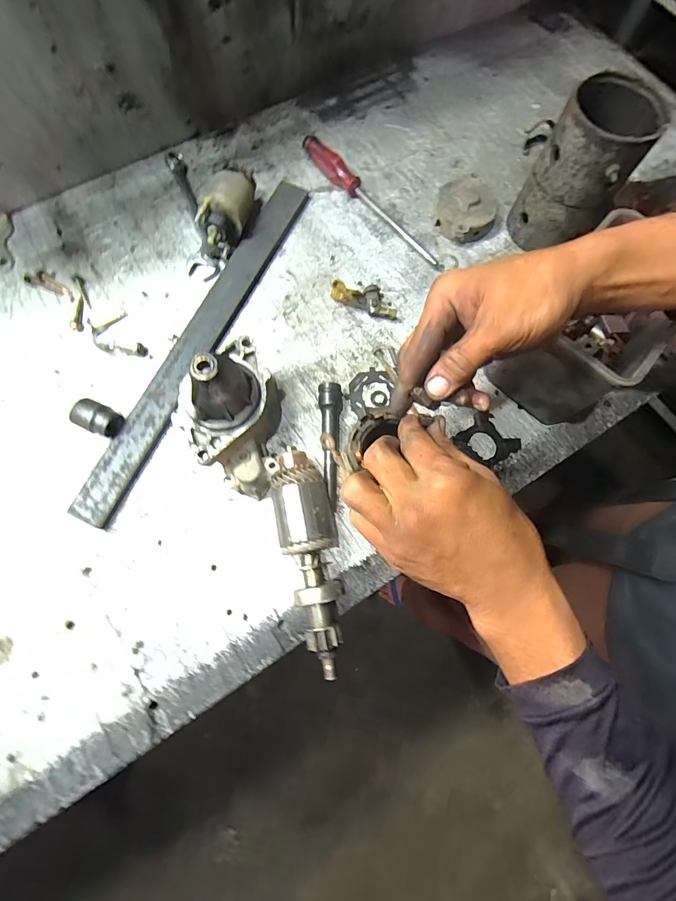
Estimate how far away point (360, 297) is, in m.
0.40
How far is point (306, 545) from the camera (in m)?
0.31
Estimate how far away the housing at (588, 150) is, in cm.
40.5
